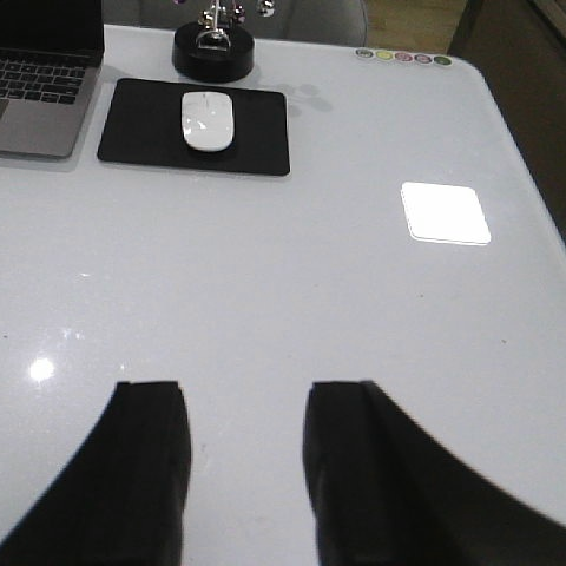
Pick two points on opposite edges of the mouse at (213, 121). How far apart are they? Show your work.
Real size: about 5.6 cm
Edges: (182, 121), (232, 121)
Size in pixels = 232 - 182 = 50 px
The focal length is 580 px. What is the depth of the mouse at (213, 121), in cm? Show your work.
Depth = focal length * real size / size in pixels = 580 * 5.6 / 50 = 65.0 cm
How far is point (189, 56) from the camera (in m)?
0.72
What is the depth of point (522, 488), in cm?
42.3
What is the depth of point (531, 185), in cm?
65.4
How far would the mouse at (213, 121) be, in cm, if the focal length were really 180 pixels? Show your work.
Depth = focal length * real size / size in pixels = 180 * 5.6 / 50 = 20.2 cm
